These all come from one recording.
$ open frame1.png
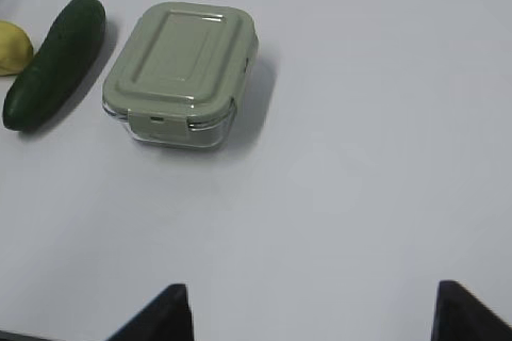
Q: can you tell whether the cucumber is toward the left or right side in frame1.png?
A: left
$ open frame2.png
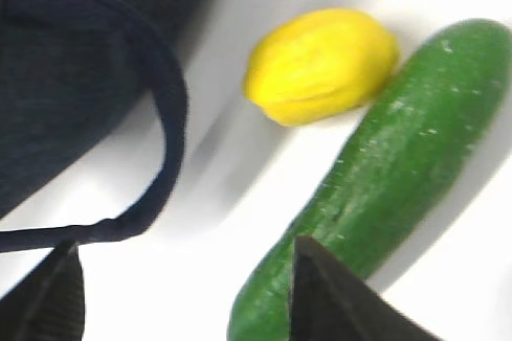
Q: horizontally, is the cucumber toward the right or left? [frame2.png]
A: right
